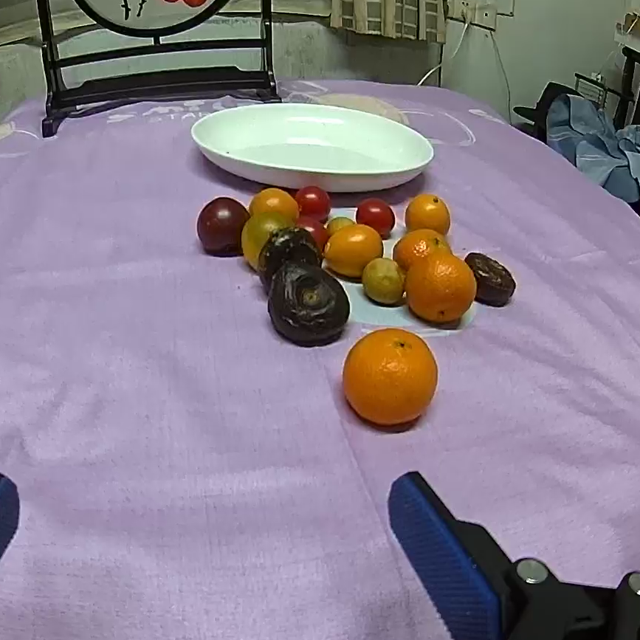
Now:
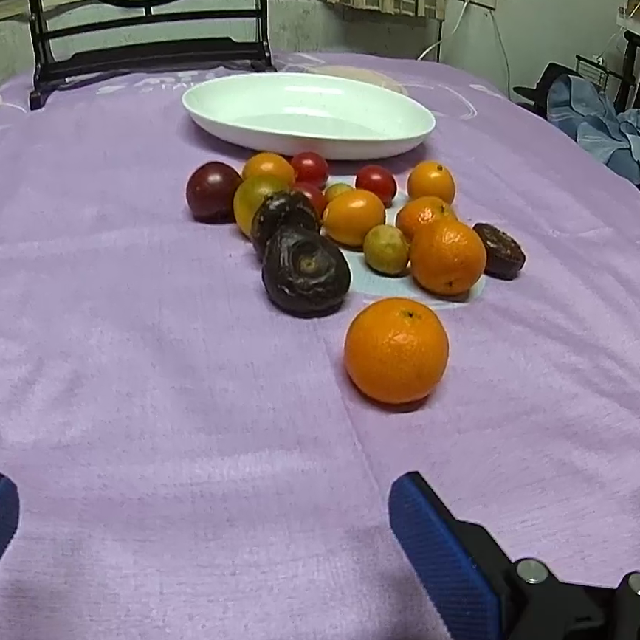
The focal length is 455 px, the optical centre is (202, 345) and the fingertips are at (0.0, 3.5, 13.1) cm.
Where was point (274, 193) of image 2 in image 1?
[279, 229]
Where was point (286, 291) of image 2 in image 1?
[290, 322]
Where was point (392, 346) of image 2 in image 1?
[385, 373]
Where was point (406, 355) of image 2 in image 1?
[397, 381]
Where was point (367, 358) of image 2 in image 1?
[363, 384]
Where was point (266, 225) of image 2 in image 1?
[271, 260]
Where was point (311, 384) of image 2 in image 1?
[312, 407]
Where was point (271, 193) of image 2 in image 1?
[276, 230]
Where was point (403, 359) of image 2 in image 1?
[394, 385]
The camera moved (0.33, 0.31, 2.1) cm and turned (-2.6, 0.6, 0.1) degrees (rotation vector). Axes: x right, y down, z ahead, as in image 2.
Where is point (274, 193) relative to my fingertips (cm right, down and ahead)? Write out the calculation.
Match in image 1: (279, 229)
Lens distortion: too large to triangulate
Depth ≈ 23.3 cm
Right of the camera ≈ 3.9 cm
Down from the camera ≈ -8.2 cm
Offset = (right, down, depth) - fingertips = (3.9, -8.2, 23.3) - (0.0, 3.5, 13.1) = (3.9, -11.7, 10.2) cm
Would the fingertips close on that exact spot? no
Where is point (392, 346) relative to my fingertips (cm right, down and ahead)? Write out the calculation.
Match in image 1: (385, 373)
Lens distortion: small
Corrected for the turn = (385, 373) rotated by (2.6, -0.6, -0.1) degrees = (379, 352)
Shift in x = 379 - 392 = -13 px
Pixels from centre = 379 - 202 = 177 px
Depth = (focal length · move right - pixels from centre · move ahead) / shift = (455 · 0.33 - 177 · 2.1) / (-13) = (150.15 - 371.7) / (-13) = -221.55 / (-13) = 17.0 cm
Right of the camera ≈ 7.6 cm
Down from the camera ≈ 0.0 cm
Offset = (right, down, depth) - fingertips = (7.6, 0.0, 17.0) - (0.0, 3.5, 13.1) = (7.6, -3.5, 3.9) cm
Would the fingertips close on that exact spot? no
